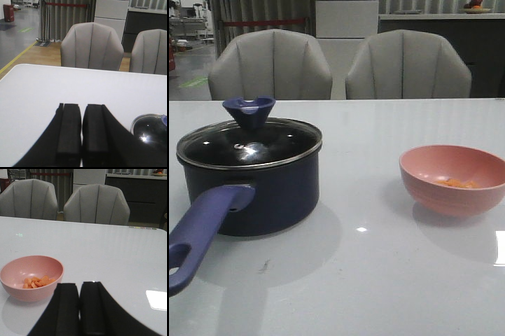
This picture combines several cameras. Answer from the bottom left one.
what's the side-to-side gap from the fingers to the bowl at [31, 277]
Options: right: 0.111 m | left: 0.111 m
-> left: 0.111 m
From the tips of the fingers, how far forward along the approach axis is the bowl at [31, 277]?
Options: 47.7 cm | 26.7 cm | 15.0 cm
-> 26.7 cm
